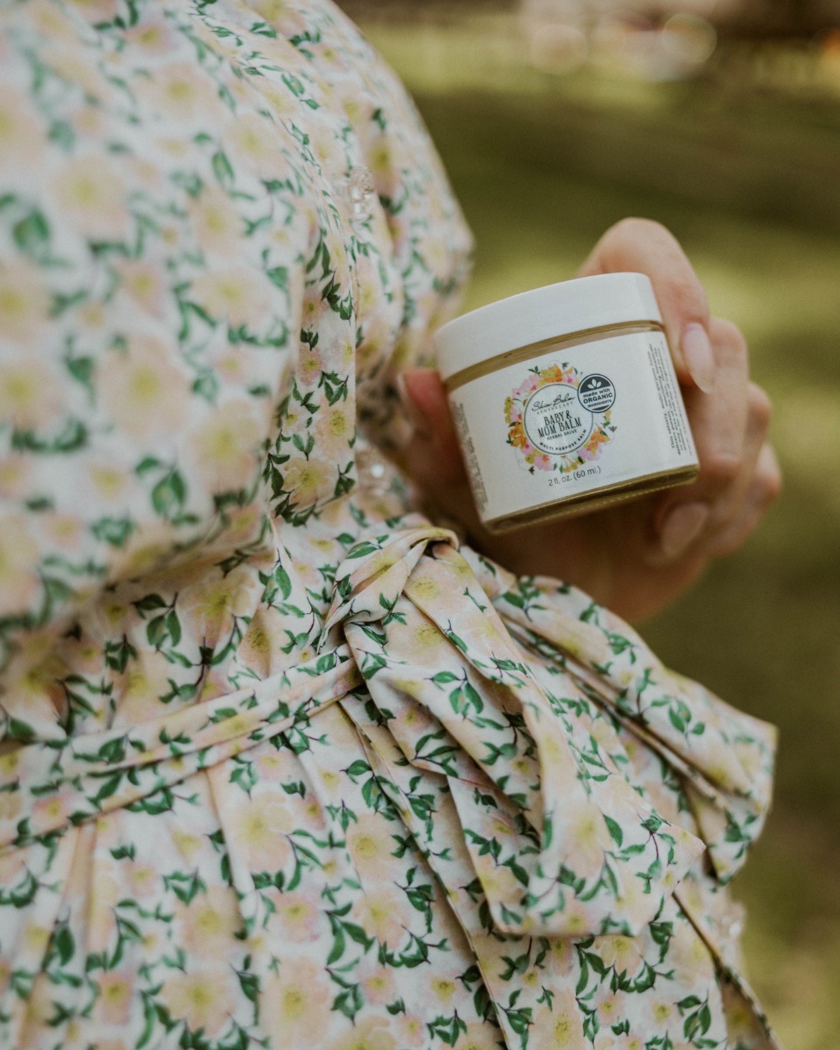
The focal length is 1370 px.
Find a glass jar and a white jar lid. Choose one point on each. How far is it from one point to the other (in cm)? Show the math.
Glass jar: at (565, 399), depth ≈ 33.2 cm
White jar lid: at (543, 317), depth ≈ 33.2 cm
Gap in the image plane ≈ 2.1 cm
Depth gap = 33.2 − 33.2 = 0.0 cm
Straight-line distance = √(gap in the image plane² + depth gap²) = √(2.1² + 0.0²) = 2.1 cm
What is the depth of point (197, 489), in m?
0.27
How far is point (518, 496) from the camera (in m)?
0.34
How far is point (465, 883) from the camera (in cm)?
29.7
